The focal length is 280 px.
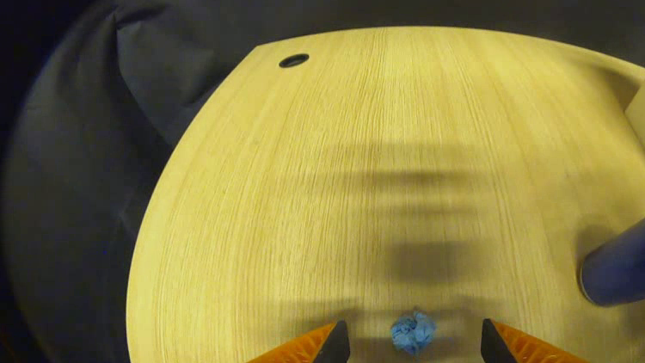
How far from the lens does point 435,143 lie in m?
0.216

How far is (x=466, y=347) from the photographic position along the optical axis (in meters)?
0.118

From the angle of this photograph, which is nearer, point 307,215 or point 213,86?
point 307,215

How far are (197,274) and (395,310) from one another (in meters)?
0.161

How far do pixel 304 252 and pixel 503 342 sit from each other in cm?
14.1

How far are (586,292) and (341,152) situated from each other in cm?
23.0

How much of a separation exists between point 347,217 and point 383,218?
0.026 m

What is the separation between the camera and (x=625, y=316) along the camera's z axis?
3.07 inches

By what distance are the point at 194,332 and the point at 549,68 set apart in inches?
20.64

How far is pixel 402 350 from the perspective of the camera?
0.130m

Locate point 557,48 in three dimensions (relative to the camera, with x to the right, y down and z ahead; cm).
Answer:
(36.1, -28.4, 28.8)

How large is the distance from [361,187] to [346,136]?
0.064 m

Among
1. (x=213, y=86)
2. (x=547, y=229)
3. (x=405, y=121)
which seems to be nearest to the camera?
(x=547, y=229)

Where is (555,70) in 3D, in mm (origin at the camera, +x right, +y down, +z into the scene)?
(297, -194, 251)

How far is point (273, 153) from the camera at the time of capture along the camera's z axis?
25.6cm

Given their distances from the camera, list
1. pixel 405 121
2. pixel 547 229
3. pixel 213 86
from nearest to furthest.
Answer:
pixel 547 229, pixel 405 121, pixel 213 86

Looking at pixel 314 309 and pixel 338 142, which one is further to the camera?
pixel 338 142

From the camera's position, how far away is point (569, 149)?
176mm

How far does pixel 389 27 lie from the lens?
0.391 m

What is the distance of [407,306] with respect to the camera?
0.146 metres

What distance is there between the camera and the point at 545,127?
0.198 meters

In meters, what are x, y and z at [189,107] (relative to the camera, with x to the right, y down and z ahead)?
(-0.242, -0.148, 0.428)
